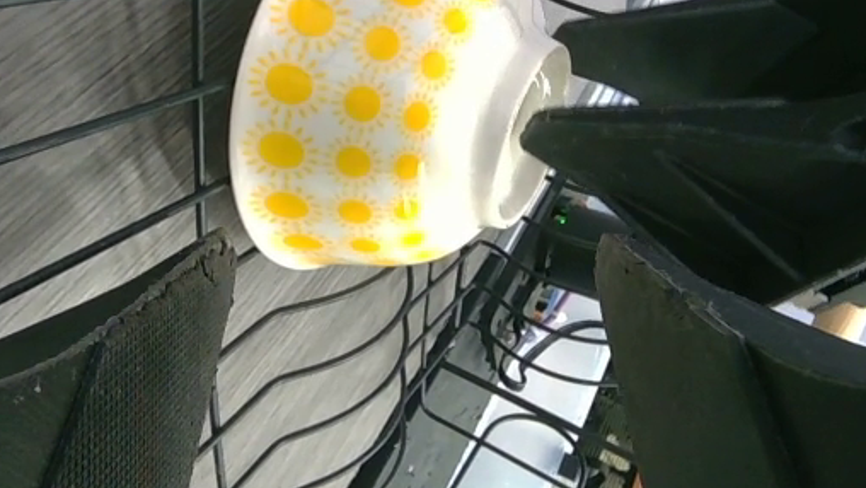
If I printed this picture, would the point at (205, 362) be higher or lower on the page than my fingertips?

lower

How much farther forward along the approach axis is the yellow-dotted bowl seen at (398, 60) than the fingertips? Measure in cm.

about 3.1 centimeters

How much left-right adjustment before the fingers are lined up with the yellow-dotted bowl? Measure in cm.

left 0.5 centimeters

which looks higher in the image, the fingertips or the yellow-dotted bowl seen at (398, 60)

the yellow-dotted bowl seen at (398, 60)

